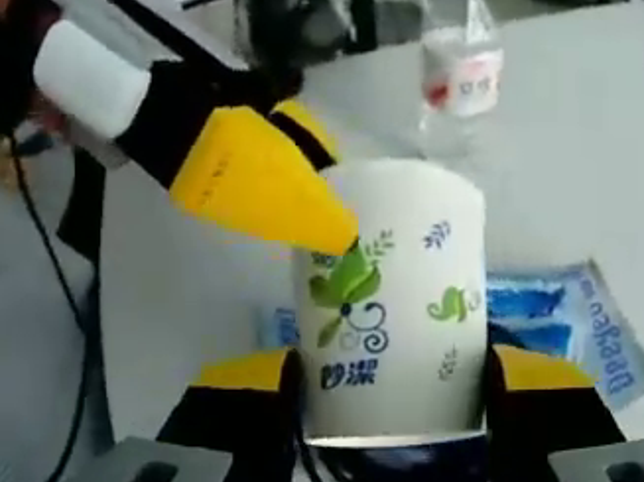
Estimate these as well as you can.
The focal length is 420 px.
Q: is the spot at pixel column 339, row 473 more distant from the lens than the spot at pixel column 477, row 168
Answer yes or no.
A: no
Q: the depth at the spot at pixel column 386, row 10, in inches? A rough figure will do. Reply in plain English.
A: Depth: 53 inches.
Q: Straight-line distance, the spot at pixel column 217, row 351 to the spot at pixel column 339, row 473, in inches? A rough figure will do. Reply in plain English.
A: Roughly 4 inches.
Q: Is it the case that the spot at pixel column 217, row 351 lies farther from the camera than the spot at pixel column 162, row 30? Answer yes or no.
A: yes
